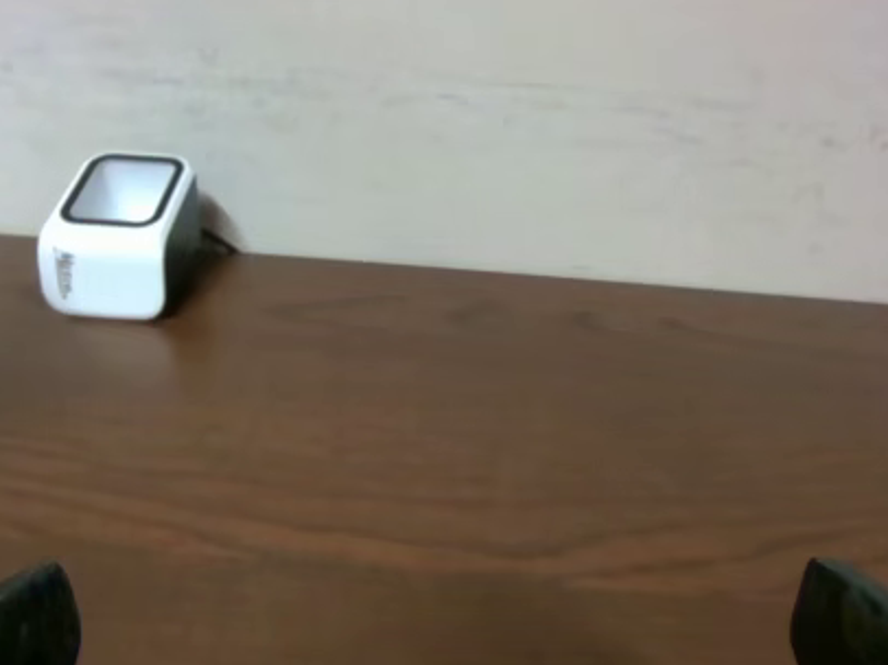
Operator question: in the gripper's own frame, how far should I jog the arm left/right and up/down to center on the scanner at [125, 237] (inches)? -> Left 8.0 inches and down 1.7 inches.
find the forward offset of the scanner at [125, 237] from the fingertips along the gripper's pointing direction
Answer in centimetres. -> 39.0 centimetres.
